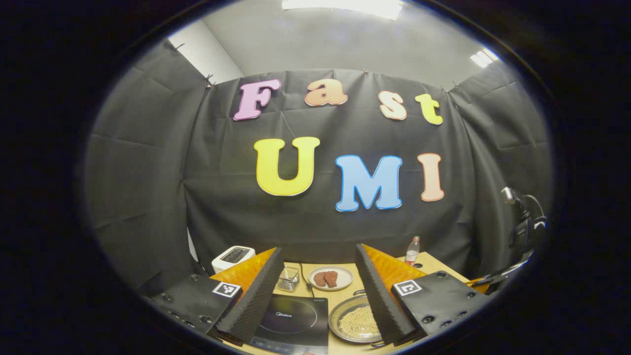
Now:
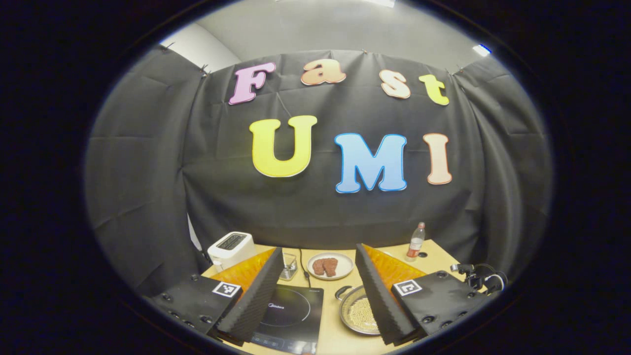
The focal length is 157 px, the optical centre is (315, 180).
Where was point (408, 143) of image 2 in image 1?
[404, 164]
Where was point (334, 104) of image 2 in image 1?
[336, 126]
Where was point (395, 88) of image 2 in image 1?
[393, 110]
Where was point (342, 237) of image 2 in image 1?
[341, 252]
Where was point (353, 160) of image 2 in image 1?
[352, 181]
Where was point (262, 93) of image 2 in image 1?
[267, 111]
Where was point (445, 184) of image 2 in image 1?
[437, 200]
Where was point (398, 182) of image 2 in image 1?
[393, 201]
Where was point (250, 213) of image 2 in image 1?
[252, 229]
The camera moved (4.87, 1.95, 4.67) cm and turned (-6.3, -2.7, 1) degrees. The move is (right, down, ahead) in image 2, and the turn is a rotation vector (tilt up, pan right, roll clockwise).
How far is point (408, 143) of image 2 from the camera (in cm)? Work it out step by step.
Match in image 1: (404, 164)
Lens distortion: too large to triangulate
Depth ~ 72.9 cm
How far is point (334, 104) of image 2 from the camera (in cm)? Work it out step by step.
Match in image 1: (336, 126)
Lens distortion: too large to triangulate
Depth ~ 75.0 cm
